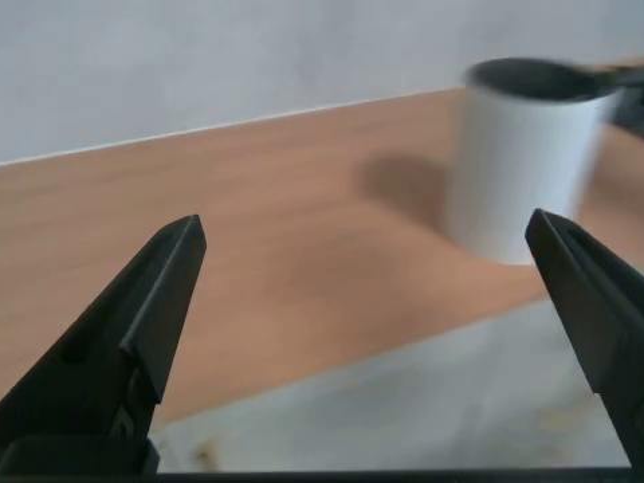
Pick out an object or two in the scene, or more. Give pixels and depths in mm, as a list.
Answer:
- holder (525, 161): 445 mm
- counter (297, 255): 557 mm

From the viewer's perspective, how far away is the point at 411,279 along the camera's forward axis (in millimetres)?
517

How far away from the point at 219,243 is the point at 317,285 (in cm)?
14.8

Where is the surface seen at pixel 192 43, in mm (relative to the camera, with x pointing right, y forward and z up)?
(-220, 757, 339)

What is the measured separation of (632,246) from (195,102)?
742 millimetres

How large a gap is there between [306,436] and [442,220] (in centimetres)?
33.3

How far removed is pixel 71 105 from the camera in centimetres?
75.2

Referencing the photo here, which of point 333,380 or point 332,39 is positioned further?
point 332,39

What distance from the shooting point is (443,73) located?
3.145 feet

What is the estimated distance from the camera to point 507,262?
52.7 cm

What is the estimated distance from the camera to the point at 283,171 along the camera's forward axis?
71.3cm

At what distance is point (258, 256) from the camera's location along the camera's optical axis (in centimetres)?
55.7

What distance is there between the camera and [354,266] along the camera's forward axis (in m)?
0.539

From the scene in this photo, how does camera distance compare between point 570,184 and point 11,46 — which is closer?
point 570,184

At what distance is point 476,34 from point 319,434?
2.813 ft

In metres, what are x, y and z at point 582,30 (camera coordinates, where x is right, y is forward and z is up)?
(0.626, 1.024, 0.507)

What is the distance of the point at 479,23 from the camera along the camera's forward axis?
91.8cm

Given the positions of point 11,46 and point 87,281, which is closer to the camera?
point 87,281
